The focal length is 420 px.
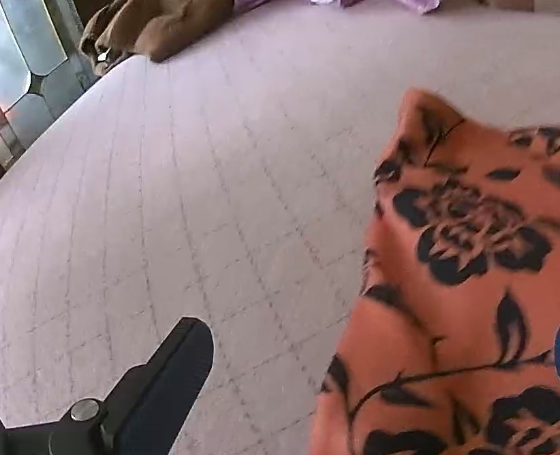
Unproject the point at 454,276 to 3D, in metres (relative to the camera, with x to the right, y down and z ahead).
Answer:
(0.077, 0.023, 0.173)

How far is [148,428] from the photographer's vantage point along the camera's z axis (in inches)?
3.12

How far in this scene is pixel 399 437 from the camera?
12.4 centimetres

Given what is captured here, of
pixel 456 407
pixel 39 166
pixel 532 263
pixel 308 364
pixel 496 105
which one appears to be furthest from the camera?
pixel 39 166

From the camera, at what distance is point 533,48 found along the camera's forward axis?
35.8 centimetres

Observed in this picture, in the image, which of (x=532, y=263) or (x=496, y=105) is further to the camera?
(x=496, y=105)

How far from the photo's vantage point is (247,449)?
17.5 cm

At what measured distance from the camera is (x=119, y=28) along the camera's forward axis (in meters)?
0.591

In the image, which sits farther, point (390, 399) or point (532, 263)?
point (532, 263)

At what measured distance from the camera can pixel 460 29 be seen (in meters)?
0.419

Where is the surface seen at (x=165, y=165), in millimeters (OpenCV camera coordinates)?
(-103, -52, 360)

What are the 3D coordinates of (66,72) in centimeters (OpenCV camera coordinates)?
(-54.8, -35.8, 88.4)

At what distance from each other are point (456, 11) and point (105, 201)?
18.69 inches

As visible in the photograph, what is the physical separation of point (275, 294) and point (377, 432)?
11.6 cm

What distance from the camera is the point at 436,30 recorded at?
42.5cm

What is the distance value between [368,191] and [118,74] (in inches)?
19.35

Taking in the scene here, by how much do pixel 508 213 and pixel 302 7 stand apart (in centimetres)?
49.9

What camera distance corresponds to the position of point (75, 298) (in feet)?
0.901

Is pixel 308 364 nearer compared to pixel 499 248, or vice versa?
pixel 499 248

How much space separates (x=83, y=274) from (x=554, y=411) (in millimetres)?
303

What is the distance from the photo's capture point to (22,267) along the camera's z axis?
1.060 feet

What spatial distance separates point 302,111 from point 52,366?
288mm

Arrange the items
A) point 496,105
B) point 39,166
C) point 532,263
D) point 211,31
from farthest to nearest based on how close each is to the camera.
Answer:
point 211,31, point 39,166, point 496,105, point 532,263
